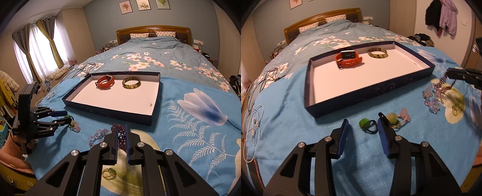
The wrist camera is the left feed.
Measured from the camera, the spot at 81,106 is 23.9 centimeters away.
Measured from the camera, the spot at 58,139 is 19.1 centimeters away.
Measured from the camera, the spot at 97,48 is 252.9 centimeters away.
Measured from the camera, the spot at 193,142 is 12.0 centimeters away.
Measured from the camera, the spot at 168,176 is 4.5 centimeters away.
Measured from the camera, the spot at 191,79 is 38.7 centimeters away.
